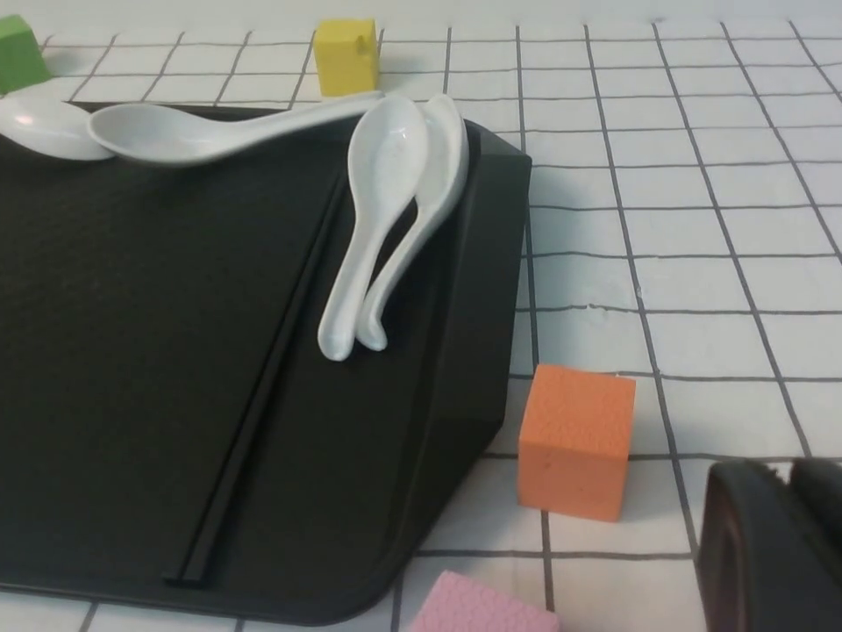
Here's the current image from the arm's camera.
A gripper closing on the orange cube needs an opening of about 3 cm.
